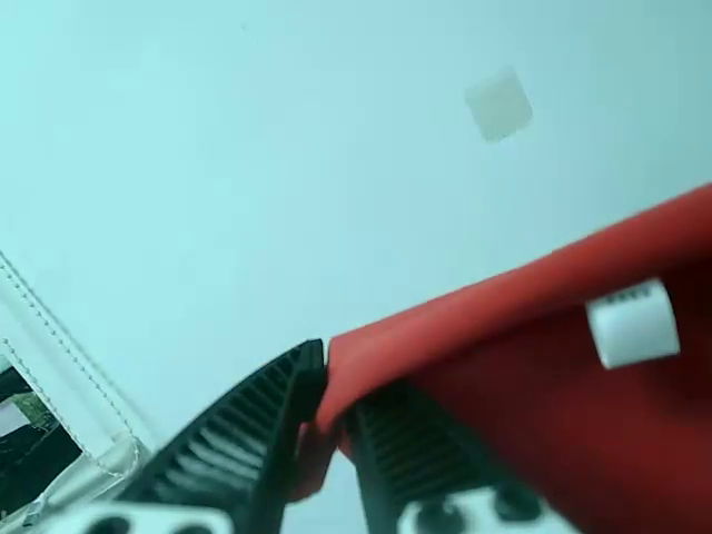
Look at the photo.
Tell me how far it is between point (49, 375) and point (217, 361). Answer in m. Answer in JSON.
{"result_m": 0.17}
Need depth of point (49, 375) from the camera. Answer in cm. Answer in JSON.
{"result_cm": 51}
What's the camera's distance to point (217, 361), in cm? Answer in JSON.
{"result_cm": 52}
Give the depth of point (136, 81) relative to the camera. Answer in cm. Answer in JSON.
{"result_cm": 47}
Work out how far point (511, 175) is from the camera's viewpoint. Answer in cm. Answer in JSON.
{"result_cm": 49}
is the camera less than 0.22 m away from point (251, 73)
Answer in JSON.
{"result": false}
